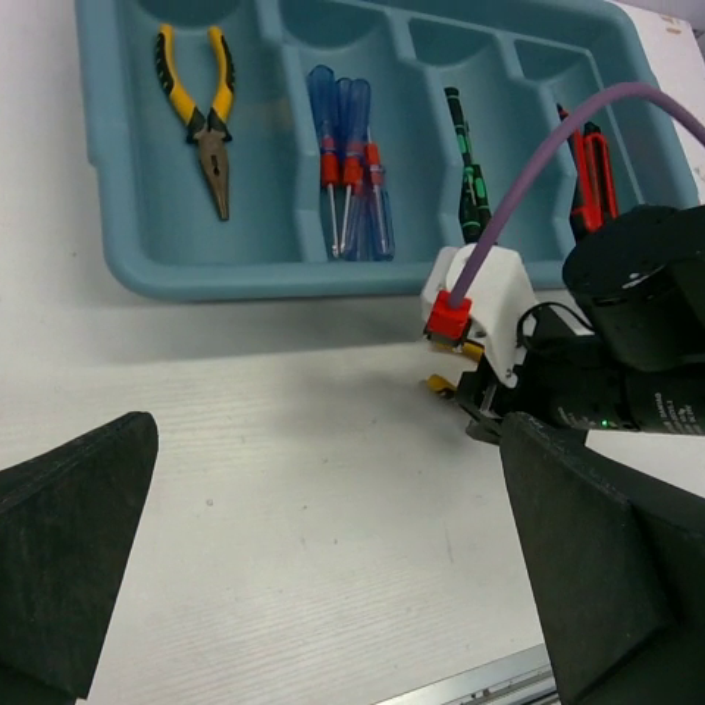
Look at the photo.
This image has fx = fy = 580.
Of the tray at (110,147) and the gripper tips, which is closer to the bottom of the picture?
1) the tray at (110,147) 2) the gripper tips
2
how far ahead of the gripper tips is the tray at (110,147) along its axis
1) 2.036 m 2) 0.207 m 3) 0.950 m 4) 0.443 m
2
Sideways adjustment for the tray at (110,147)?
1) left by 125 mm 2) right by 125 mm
1
